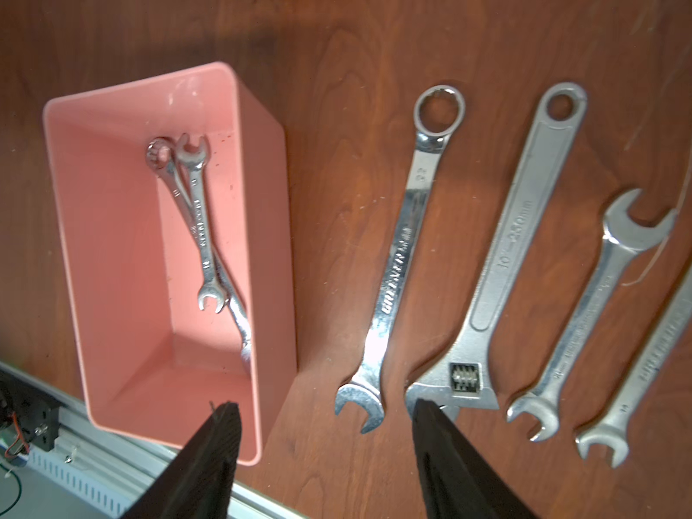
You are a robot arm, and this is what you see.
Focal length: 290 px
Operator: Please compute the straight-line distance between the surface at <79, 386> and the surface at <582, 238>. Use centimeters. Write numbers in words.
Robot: fifty-three centimetres
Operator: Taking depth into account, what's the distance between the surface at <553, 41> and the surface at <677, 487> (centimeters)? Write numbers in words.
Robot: twenty-nine centimetres
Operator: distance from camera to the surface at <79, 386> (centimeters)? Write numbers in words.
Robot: thirty-five centimetres
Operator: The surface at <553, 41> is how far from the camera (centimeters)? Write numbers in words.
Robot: nineteen centimetres
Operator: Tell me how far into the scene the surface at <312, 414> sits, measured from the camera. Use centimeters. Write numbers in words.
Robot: twenty-seven centimetres
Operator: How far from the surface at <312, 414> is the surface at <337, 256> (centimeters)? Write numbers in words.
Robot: fourteen centimetres
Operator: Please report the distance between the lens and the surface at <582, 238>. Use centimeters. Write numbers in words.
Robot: twenty centimetres
